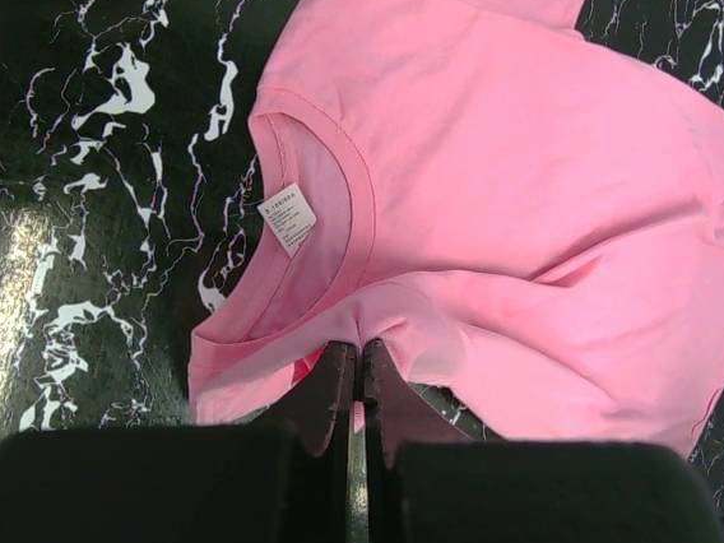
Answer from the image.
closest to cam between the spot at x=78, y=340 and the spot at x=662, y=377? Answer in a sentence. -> Of the spot at x=662, y=377 and the spot at x=78, y=340, the one nearer the lens is the spot at x=78, y=340.
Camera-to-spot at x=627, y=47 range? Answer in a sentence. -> Measured from the camera, the spot at x=627, y=47 is 0.454 m away.
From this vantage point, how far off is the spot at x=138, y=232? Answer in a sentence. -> From the viewpoint of this photo, the spot at x=138, y=232 is 0.306 m away.
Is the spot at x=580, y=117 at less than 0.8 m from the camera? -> yes
